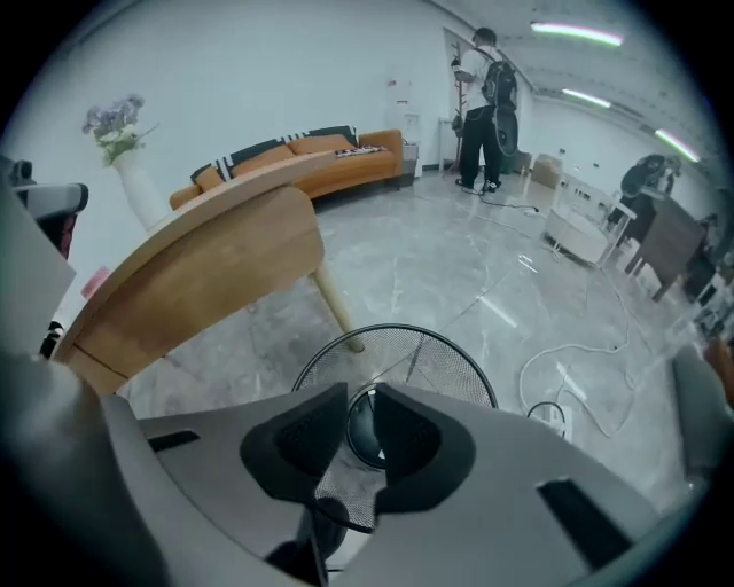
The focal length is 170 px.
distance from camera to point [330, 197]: 146.6 cm.
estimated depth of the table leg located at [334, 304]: 33.5 cm.
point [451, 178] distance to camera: 172.3 cm.
